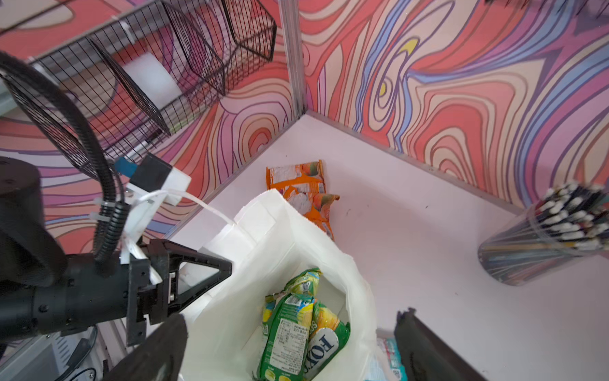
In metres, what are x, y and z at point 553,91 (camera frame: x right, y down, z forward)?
(0.393, -0.147, 0.401)

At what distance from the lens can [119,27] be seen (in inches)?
13.35

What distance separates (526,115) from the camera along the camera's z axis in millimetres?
441

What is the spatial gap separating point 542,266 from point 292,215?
0.401 meters

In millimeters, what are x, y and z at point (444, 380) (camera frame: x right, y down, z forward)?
(40, 51, 68)

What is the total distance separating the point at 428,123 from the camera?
56.5 centimetres

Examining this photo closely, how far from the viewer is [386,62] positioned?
540 millimetres

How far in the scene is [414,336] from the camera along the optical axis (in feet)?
0.271

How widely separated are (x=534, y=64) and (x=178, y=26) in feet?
1.962

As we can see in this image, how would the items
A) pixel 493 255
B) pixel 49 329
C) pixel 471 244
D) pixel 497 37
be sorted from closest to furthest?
1. pixel 49 329
2. pixel 497 37
3. pixel 493 255
4. pixel 471 244

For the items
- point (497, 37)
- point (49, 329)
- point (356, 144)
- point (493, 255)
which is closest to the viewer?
point (49, 329)

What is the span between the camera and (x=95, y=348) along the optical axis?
16.61 inches

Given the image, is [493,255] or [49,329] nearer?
[49,329]

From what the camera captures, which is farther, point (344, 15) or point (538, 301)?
point (344, 15)

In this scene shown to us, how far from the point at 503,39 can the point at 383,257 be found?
1.310ft

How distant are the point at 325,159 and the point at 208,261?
465 millimetres

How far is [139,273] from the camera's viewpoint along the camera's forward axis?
17.4cm

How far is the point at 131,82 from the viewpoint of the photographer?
0.999 ft

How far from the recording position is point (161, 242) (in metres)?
0.222

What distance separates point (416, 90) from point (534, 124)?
0.208 metres

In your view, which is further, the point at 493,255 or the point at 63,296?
the point at 493,255

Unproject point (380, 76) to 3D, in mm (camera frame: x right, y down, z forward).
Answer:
(178, -254, 568)

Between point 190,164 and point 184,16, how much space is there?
0.305 m
